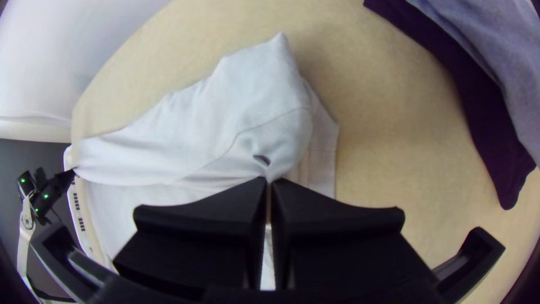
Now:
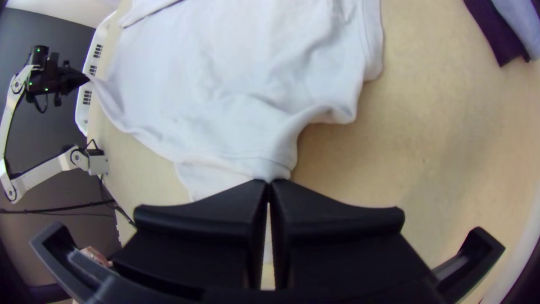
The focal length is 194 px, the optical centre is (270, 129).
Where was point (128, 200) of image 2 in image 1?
out of view
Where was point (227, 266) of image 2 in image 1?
on the gripper
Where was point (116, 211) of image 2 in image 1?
out of view
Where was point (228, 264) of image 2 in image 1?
on the gripper
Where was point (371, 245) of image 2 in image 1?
on the gripper
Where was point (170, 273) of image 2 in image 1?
on the gripper
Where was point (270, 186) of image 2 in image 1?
on the gripper
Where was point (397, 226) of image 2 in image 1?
on the gripper
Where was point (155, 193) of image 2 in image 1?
out of view
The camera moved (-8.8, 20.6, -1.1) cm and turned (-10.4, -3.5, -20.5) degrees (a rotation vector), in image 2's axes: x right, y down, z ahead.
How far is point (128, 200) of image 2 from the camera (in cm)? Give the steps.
Same point in image 1: out of view, so can't triangulate
Depth: about 33.3 cm
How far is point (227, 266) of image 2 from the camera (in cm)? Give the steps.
Same point in image 1: it moves with the camera, so can't triangulate
Depth: about 3.1 cm
